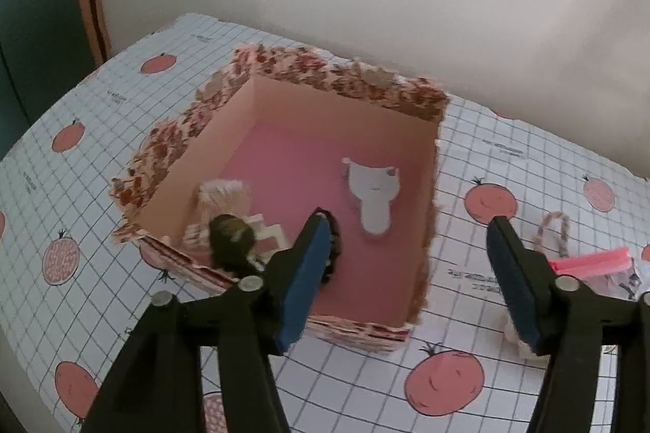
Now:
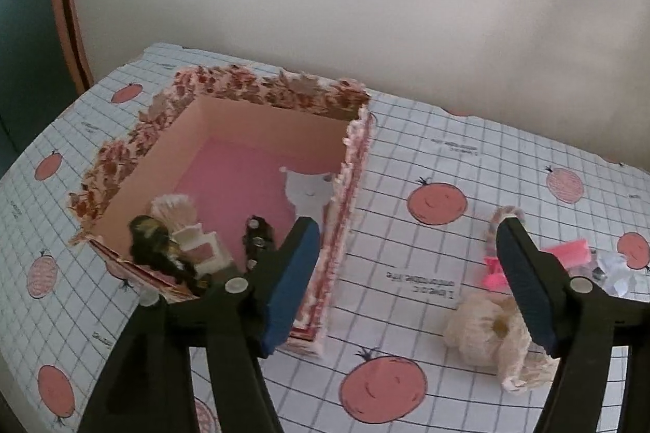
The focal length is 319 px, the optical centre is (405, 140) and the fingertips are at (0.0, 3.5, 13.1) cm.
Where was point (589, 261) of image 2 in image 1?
[628, 268]
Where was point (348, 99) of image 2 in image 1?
[422, 96]
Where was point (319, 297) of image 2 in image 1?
[419, 296]
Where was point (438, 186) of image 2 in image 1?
[491, 186]
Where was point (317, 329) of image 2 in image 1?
[411, 329]
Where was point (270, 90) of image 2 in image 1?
[338, 78]
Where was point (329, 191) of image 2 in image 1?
[394, 186]
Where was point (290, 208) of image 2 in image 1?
[355, 202]
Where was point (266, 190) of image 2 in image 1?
[328, 181]
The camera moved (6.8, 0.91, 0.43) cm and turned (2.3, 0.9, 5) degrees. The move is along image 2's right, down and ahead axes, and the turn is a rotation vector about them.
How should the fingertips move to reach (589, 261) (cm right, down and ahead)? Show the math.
Match in image 1: (628, 268)
Lens distortion: too large to triangulate
Depth by eye ~ 24.1 cm
Right of the camera ~ 16.8 cm
Down from the camera ~ 11.1 cm
From the fingertips = (right, down, depth) - fingertips = (16.8, 11.1, 24.1) - (0.0, 3.5, 13.1) = (16.8, 7.6, 11.0) cm
Between the fingers? no
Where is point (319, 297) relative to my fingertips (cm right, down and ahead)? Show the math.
Match in image 1: (419, 296)
Lens distortion: too large to triangulate
Depth by eye ~ 17.8 cm
Right of the camera ~ -5.4 cm
Down from the camera ~ 9.9 cm
From the fingertips = (right, down, depth) - fingertips = (-5.4, 9.9, 17.8) - (0.0, 3.5, 13.1) = (-5.4, 6.4, 4.7) cm
Between the fingers? no
